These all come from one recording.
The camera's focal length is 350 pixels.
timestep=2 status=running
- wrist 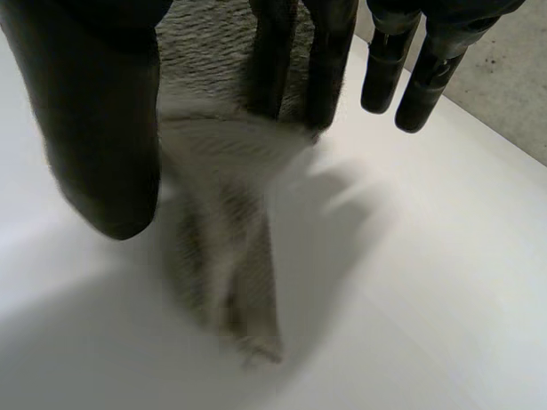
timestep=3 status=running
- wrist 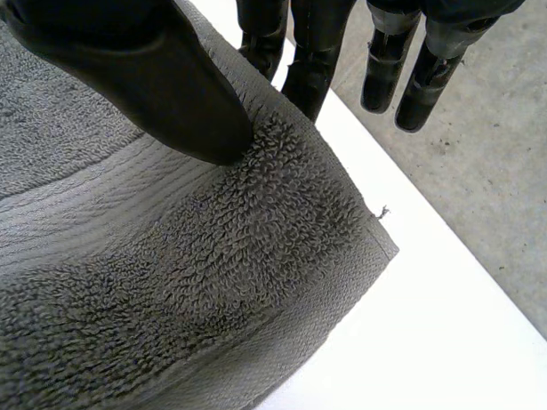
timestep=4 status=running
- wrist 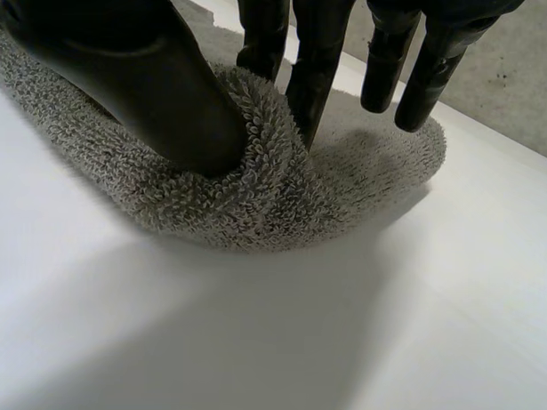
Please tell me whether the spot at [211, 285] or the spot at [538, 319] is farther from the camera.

The spot at [538, 319].

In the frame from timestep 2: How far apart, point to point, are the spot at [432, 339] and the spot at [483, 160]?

Roughly 30.7cm.

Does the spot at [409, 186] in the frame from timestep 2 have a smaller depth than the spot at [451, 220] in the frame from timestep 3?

Yes.

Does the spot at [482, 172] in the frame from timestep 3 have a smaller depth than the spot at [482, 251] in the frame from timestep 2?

No.

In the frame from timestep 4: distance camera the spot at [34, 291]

Roughly 20.9cm.

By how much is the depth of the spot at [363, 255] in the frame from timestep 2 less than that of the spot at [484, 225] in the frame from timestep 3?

21.8cm.

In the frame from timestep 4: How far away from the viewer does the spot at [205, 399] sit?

Roughly 19.1cm.

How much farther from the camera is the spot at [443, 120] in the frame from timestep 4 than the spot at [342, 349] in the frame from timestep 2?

32.6cm.

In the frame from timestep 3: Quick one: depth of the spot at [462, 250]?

Roughly 50.9cm.

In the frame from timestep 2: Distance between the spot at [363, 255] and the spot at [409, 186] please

Roughly 12.4cm.

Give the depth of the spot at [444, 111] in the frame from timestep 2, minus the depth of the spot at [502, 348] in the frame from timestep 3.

12.0cm.

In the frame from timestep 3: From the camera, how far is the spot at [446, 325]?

Roughly 39.2cm.

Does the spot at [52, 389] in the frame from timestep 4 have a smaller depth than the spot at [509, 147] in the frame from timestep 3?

Yes.

